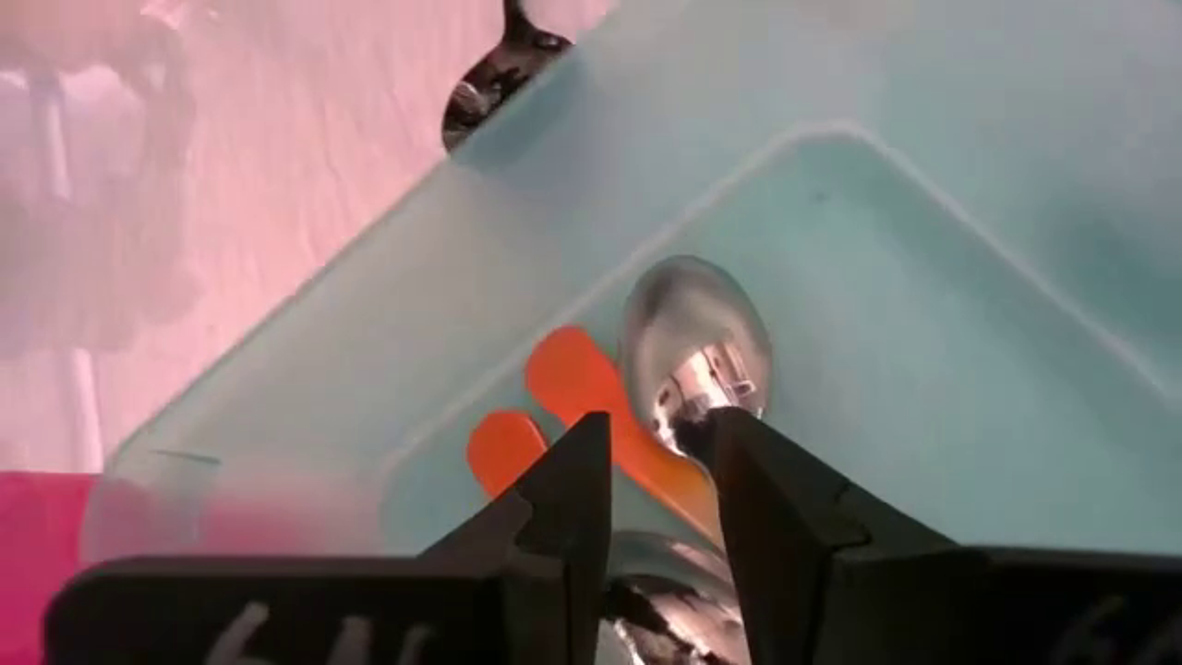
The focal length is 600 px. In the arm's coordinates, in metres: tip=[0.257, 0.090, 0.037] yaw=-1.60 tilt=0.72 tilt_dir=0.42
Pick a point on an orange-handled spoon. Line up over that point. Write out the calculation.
Orange-handled spoon: at (693, 361)
Where the gripper would land: (668, 442)
Gap right in the image ≈ 0.006 m
Gap up in the image ≈ 0.016 m
Image right, in the arm's axes = (cos(yaw), sin(yaw)) = (cos(-1.60), sin(-1.60)) = (-0.029, -1.000)
Image up, in the arm's axes = (-sin(yaw), cos(yaw)) = (1.000, -0.029)
Move = gap right × image right + gap up × image up = 0.006 × (-0.029, -1.000) + 0.016 × (1.000, -0.029) = (0.016, -0.006) m
Goal = tip + move = (0.257, 0.090) + (0.016, -0.006) = (0.273, 0.084) m
Length of the move = √(0.016² + (-0.006)²) = 0.017 m
Lined up before moving (within 0.02 m)? 0.017 < 0.02, so yes
